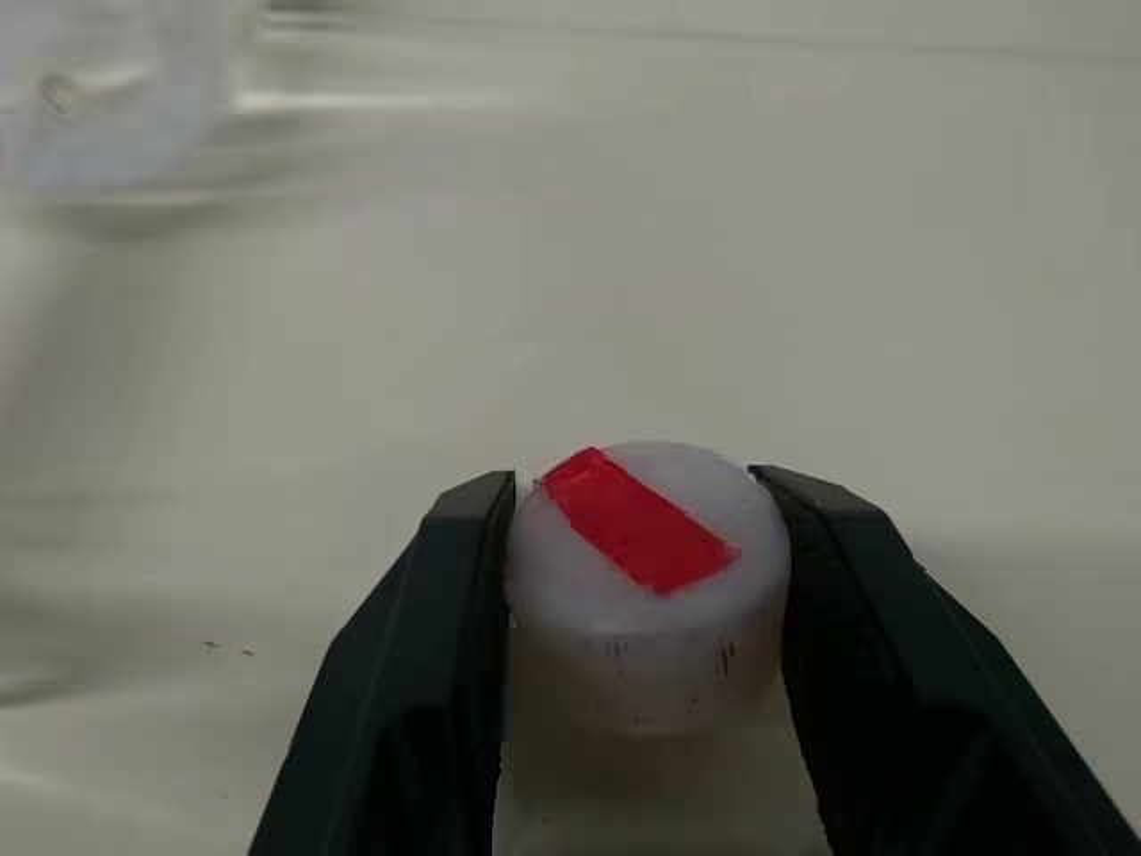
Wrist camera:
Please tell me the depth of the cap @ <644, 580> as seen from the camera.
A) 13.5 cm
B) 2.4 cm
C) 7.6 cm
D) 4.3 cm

C)

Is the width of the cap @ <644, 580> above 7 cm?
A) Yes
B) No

B)

